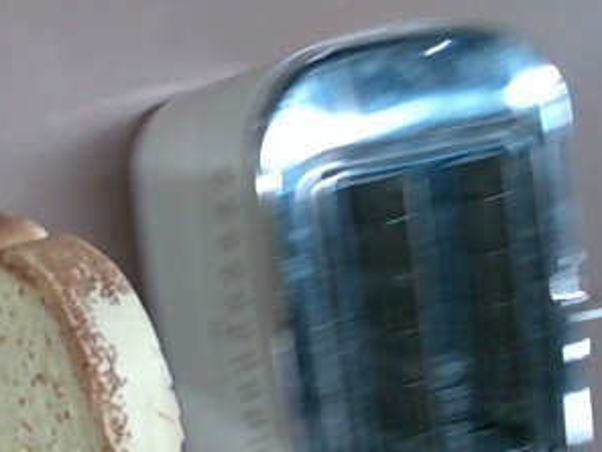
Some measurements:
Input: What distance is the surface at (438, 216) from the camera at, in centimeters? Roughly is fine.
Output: 36 cm.
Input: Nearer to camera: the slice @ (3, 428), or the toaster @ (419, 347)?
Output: The slice.
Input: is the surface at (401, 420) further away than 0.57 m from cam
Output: No.
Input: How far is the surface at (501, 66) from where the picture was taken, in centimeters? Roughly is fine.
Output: 35 cm.
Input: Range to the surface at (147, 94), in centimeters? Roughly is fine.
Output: 46 cm.
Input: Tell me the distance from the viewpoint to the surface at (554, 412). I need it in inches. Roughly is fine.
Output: 15 in.
